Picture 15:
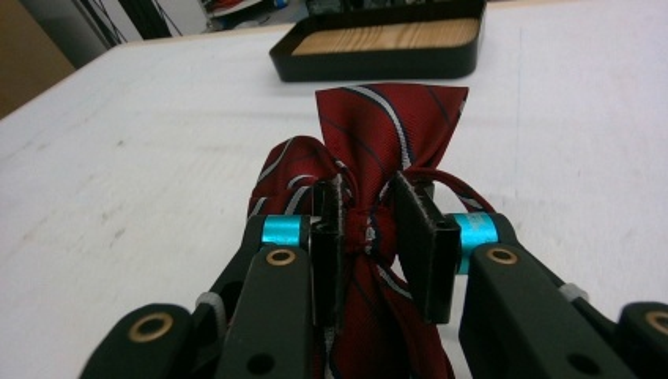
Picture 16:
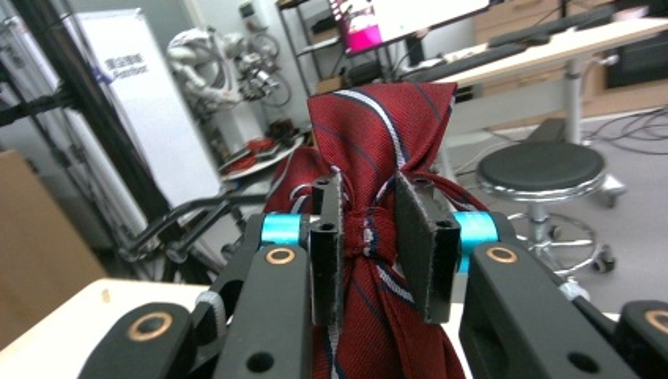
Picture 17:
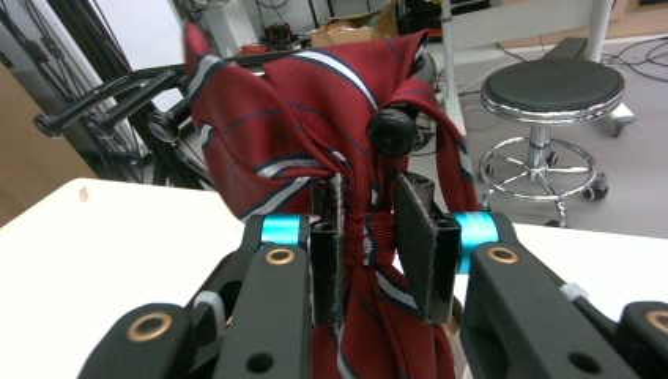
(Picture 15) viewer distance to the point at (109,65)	56.8 centimeters
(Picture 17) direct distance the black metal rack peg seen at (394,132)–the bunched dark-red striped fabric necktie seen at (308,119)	2.6 centimeters
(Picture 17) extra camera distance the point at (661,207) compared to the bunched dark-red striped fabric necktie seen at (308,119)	89.4 centimeters
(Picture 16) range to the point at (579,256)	109.3 centimeters
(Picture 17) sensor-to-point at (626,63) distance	165.0 centimeters
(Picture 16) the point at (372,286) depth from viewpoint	9.6 centimeters
